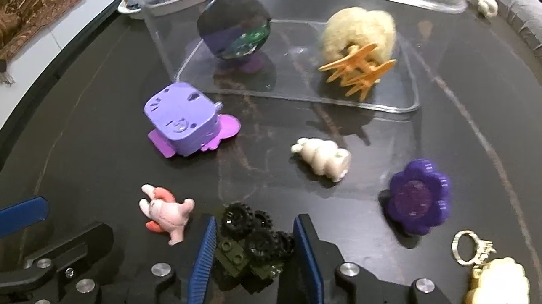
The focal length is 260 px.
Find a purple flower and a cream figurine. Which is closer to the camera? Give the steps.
Purple flower: at (419, 196), depth ≈ 11.1 cm
Cream figurine: at (322, 159), depth ≈ 14.3 cm
Depths: 11.1 < 14.3
Closer: purple flower
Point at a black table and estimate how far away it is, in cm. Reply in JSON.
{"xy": [72, 138], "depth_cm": 20.9}
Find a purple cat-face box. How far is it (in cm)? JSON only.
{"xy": [181, 124], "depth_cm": 15.8}
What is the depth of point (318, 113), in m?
0.184
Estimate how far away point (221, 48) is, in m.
0.172
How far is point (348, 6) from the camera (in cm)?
11.9
